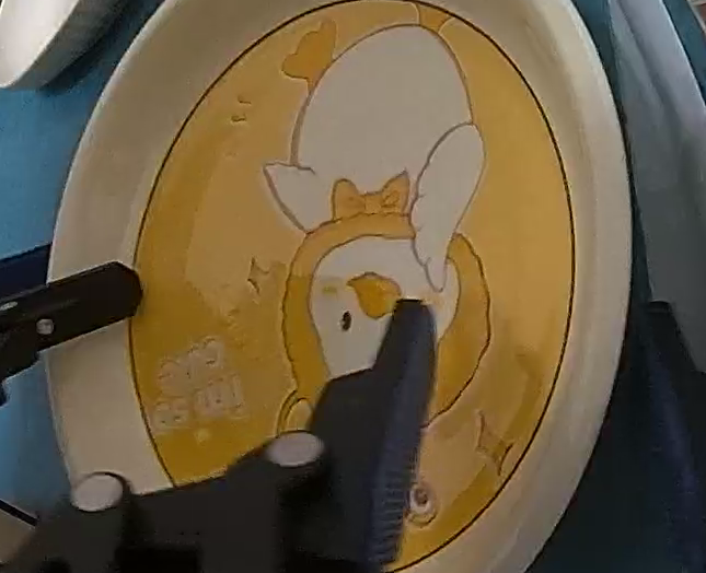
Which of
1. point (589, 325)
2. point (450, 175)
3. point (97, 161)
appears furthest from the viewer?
point (97, 161)

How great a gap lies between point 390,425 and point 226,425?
11.9 centimetres

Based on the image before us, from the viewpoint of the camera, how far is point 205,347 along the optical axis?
21.0cm

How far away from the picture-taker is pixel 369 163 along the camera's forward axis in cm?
17.7

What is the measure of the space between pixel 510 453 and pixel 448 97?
8.6cm

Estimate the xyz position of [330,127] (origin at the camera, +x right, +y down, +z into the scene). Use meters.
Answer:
(-0.007, -0.045, 0.187)

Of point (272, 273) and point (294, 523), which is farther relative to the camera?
point (272, 273)

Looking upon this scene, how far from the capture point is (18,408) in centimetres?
33.4

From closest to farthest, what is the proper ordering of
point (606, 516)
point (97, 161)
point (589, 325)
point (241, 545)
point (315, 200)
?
point (241, 545)
point (589, 325)
point (606, 516)
point (315, 200)
point (97, 161)

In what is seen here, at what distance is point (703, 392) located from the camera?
0.087 meters

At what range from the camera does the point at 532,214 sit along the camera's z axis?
14.1 cm

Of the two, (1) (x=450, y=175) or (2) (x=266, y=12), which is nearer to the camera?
(1) (x=450, y=175)

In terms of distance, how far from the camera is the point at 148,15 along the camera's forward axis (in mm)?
291

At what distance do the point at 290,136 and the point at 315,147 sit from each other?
0.012 meters

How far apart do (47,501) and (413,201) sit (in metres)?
0.257

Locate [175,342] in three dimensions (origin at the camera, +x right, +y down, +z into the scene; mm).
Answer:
(-59, 20, 217)

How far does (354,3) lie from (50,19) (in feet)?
0.916

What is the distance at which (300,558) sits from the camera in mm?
74

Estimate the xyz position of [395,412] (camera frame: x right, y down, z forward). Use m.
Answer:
(0.005, 0.018, 0.094)

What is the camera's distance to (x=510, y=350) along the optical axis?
0.142 m

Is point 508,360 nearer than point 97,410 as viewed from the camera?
Yes

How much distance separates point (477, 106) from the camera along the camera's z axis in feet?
0.503
